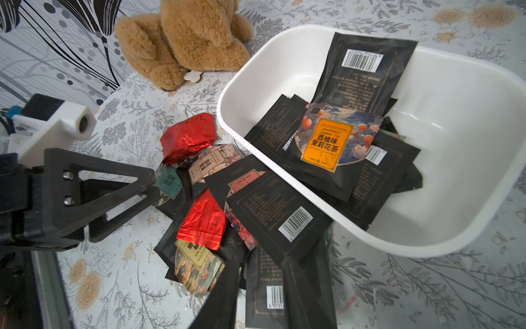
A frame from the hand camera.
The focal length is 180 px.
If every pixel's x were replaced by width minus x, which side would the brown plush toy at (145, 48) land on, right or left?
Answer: Right
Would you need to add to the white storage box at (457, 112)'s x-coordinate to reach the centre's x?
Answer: No
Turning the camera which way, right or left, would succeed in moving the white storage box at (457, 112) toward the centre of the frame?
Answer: Right
